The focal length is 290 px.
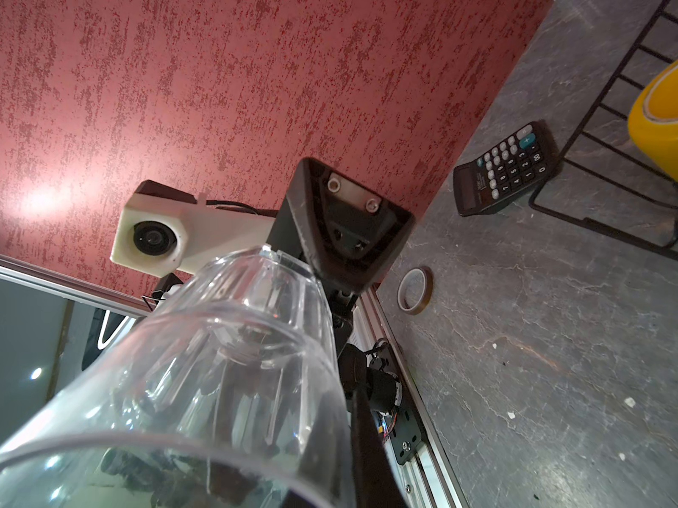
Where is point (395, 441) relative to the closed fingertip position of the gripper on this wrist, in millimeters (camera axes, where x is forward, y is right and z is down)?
(385, 94, 242)

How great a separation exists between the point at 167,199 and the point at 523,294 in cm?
41.8

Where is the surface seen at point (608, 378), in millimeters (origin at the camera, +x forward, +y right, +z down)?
(279, 260, 112)

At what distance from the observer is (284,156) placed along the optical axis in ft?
2.08

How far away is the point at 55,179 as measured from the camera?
0.59m

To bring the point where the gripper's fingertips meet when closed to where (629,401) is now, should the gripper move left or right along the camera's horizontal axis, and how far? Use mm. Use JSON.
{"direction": "right", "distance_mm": 263}

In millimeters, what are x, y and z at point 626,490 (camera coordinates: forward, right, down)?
(244, 241, 186)

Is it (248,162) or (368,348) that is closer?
(248,162)

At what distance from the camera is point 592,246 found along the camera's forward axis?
330mm

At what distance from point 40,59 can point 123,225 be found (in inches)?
25.50

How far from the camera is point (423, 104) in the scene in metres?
0.63

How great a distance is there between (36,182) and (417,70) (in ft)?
2.71

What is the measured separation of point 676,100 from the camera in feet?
0.65

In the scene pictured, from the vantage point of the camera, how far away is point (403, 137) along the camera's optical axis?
655 millimetres

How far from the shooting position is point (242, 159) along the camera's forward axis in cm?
62.2

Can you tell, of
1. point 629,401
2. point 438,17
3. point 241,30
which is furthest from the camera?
point 438,17

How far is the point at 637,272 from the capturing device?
0.28m

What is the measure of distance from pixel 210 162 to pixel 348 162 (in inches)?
11.97

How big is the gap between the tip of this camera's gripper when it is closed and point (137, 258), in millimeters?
125

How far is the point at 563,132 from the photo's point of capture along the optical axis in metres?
0.41

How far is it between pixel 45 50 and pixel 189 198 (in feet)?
2.08

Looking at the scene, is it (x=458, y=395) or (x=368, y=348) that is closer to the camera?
(x=458, y=395)

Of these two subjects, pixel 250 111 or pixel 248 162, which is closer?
pixel 250 111

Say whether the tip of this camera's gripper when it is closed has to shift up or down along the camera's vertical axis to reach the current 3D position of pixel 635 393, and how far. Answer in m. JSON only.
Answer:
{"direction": "down", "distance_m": 0.068}

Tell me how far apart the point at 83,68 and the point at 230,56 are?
268mm

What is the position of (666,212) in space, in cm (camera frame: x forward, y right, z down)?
(28.1, 32.3, -3.9)

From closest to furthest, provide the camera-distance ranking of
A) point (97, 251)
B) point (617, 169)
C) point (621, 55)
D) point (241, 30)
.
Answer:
point (617, 169), point (621, 55), point (241, 30), point (97, 251)
